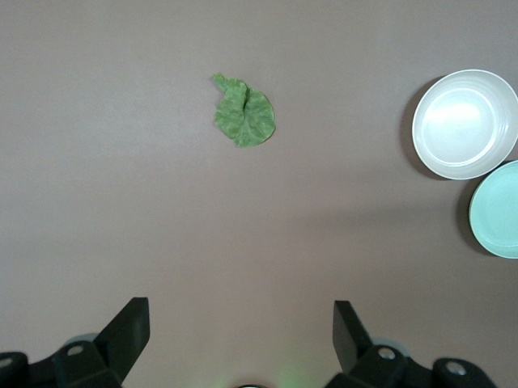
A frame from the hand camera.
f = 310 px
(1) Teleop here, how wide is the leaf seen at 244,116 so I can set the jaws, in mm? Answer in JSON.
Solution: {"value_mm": 104}
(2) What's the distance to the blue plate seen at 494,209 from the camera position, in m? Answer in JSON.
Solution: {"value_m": 0.613}
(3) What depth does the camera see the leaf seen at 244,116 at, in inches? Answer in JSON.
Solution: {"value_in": 23.4}
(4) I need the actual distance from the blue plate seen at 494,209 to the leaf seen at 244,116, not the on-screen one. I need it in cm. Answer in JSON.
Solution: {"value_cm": 52.3}
